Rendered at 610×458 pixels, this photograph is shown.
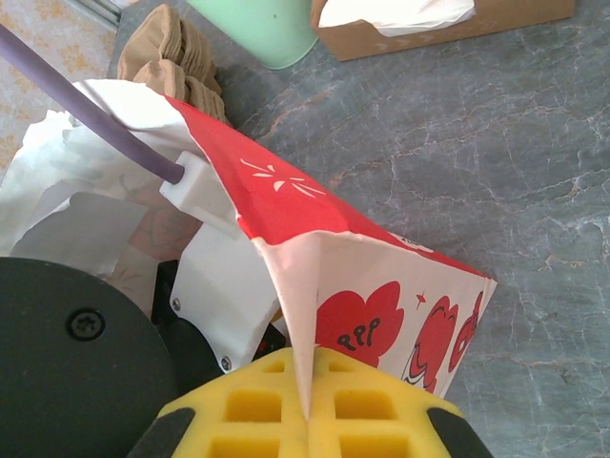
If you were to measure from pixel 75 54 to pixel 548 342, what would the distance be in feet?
2.917

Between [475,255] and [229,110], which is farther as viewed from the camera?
[229,110]

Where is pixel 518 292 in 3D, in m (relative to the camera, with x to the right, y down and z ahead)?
(0.149, 0.047, 0.264)

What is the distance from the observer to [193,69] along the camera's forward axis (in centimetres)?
43.0

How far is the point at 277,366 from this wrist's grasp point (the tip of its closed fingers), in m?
0.015

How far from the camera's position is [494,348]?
0.266 m

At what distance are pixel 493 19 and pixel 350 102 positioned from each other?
0.457 ft

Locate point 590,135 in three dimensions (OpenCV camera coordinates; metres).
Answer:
(0.197, -0.063, 0.257)

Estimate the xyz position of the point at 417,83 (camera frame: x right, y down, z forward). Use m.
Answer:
(0.099, -0.130, 0.338)

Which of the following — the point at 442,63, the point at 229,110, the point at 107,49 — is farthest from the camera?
the point at 107,49

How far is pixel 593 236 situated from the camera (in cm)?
24.6

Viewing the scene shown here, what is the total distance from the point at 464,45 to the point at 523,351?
0.252 m

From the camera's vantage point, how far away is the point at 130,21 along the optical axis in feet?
2.287

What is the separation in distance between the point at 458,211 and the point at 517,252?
52 millimetres

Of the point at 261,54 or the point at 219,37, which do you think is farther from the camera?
the point at 219,37

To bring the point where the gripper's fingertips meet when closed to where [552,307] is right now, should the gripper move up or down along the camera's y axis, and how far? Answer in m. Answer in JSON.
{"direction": "down", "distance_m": 0.020}

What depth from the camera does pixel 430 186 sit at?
31.4cm

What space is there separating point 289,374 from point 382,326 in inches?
2.14

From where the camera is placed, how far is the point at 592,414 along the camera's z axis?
23.0 centimetres

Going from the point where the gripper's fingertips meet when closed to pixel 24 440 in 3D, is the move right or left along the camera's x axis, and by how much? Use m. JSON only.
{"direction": "left", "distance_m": 0.046}

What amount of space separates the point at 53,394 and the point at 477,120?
1.055ft

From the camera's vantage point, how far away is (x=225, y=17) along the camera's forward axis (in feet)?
1.195

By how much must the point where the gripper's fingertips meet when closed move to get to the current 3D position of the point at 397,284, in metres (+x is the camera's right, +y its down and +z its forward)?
(0.029, -0.016, 0.030)

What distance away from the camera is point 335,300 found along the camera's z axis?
0.098 meters

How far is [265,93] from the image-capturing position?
0.448m

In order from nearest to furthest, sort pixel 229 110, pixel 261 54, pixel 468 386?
pixel 468 386, pixel 261 54, pixel 229 110

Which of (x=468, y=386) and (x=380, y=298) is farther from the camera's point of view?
(x=468, y=386)
